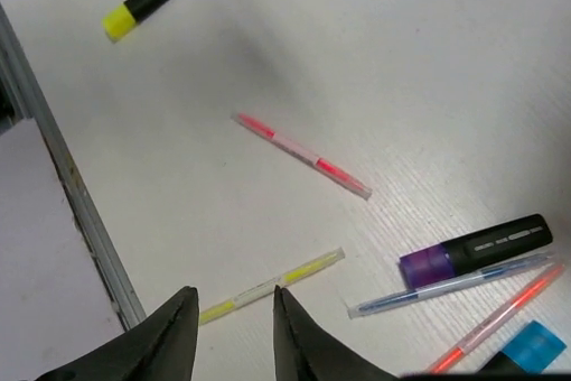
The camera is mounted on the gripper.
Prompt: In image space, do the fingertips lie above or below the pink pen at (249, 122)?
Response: Below

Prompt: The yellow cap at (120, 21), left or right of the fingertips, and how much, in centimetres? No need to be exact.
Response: 14 cm left

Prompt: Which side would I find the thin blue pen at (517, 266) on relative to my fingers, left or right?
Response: Right

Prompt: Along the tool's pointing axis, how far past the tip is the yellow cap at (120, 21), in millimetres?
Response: 409 mm

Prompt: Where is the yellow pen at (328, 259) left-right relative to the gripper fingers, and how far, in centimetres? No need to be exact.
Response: 7 cm right

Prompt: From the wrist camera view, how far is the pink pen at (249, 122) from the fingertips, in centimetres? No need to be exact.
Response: 30 cm

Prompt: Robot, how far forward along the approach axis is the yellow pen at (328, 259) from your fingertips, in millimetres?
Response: 140 mm

